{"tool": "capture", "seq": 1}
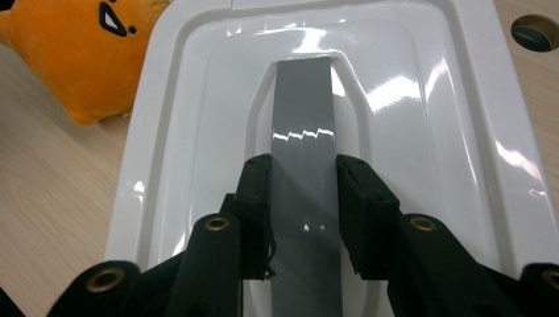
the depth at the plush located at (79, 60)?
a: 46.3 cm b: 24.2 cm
b
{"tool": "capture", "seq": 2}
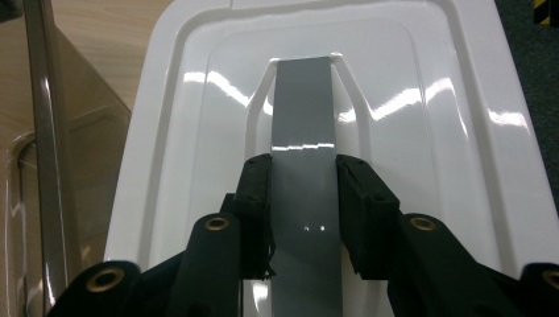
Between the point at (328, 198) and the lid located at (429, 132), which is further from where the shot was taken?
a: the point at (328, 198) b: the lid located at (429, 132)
b
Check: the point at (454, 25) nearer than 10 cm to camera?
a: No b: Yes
a
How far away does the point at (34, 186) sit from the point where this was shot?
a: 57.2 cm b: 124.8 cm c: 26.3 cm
c
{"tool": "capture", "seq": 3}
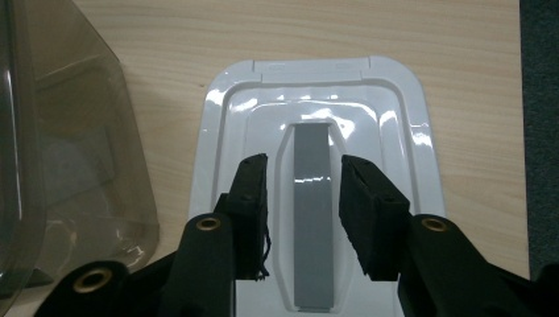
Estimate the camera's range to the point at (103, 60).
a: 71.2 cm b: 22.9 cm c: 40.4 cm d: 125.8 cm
b
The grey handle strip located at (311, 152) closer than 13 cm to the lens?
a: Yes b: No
b
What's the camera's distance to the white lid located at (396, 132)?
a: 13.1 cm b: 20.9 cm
b
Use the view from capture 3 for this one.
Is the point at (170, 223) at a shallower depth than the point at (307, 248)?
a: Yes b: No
b
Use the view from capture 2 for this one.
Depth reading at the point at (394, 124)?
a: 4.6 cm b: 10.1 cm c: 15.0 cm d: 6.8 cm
c
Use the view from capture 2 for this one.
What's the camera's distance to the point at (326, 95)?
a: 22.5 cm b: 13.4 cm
b
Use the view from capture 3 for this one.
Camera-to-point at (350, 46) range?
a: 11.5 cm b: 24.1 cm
b
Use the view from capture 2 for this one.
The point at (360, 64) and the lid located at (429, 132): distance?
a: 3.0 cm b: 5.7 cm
b
